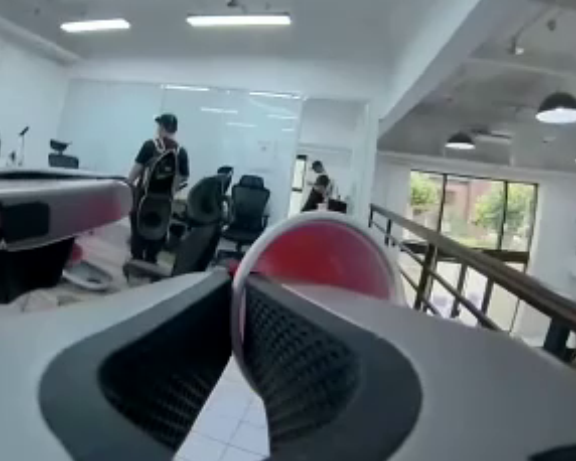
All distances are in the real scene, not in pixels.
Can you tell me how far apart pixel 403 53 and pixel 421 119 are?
11.896 feet

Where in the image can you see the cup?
(311, 252)

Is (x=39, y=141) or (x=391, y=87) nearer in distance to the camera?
(x=391, y=87)

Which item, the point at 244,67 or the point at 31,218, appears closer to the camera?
the point at 31,218

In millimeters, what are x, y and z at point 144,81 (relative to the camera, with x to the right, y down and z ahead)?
(-2386, -2370, 4245)

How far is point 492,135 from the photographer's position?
5.080 metres

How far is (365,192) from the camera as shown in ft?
13.192

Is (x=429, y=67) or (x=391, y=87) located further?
(x=391, y=87)

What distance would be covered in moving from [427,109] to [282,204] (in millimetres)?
3907

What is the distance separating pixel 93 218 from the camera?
0.538 feet

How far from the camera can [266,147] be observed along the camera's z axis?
4163 mm

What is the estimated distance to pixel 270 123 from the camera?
4102 millimetres

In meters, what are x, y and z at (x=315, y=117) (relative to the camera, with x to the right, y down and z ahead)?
(0.427, -1.607, 4.242)

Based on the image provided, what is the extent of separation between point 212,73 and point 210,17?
56.70 inches

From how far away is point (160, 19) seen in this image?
3.884m

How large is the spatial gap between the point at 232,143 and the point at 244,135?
216 millimetres

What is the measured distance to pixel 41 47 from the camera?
139.05 inches

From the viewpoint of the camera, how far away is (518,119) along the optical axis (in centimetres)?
529.1
